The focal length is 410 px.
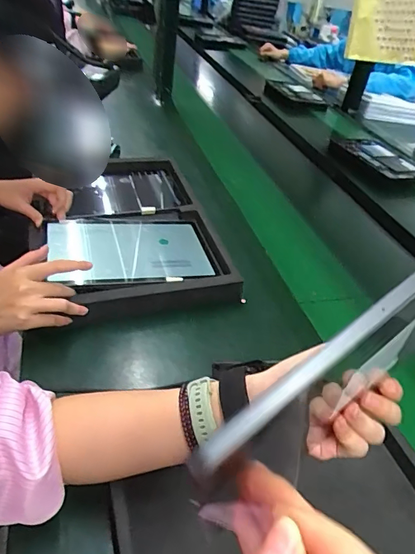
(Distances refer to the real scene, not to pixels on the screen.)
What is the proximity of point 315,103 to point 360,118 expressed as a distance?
16.8 centimetres

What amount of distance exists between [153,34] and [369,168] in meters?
1.60

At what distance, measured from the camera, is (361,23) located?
42.8cm

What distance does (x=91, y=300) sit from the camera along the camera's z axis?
1.778ft

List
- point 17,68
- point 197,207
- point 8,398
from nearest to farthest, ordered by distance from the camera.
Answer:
1. point 8,398
2. point 17,68
3. point 197,207

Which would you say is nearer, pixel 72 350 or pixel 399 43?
pixel 399 43

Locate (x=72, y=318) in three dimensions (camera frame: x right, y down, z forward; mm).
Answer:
(-175, 53, 535)

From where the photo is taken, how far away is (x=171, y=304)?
0.57 metres

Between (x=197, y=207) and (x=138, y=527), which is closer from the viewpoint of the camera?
(x=138, y=527)

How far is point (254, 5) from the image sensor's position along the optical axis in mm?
2312

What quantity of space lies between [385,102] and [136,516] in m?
1.59

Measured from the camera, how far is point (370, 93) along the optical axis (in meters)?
1.54

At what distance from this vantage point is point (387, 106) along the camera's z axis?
1.50 meters

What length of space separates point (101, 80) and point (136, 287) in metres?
0.26

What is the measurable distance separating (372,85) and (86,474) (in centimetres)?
167.7

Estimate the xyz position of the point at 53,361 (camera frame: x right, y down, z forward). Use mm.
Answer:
(-194, 106, 521)

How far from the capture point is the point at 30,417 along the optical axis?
32.9 cm

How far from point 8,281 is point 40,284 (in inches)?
1.39

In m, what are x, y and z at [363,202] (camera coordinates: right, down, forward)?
(0.381, -0.180, 1.007)

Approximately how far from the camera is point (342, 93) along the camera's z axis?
5.028 feet

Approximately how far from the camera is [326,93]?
61.71 inches

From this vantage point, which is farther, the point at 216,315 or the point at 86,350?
the point at 216,315

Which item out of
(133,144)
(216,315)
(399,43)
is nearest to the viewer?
(399,43)
